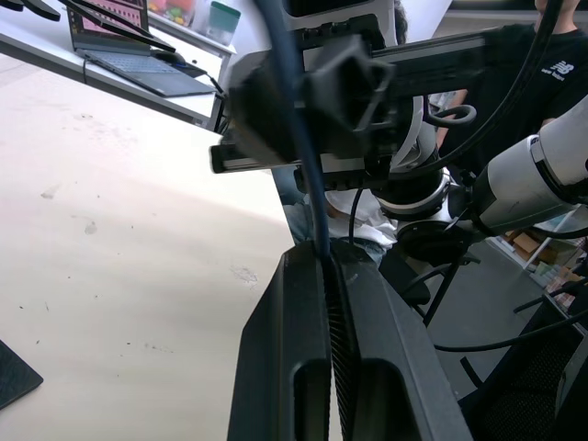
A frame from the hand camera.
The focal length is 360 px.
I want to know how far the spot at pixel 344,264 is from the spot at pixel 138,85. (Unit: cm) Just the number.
87.2
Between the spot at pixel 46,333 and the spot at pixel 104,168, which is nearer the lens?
spot at pixel 46,333
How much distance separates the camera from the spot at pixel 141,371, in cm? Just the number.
21.0
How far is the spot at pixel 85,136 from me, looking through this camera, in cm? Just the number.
43.9
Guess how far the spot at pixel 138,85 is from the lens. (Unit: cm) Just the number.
80.8
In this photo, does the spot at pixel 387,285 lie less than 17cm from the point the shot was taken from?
Yes.
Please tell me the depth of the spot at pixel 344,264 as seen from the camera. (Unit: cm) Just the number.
7.6
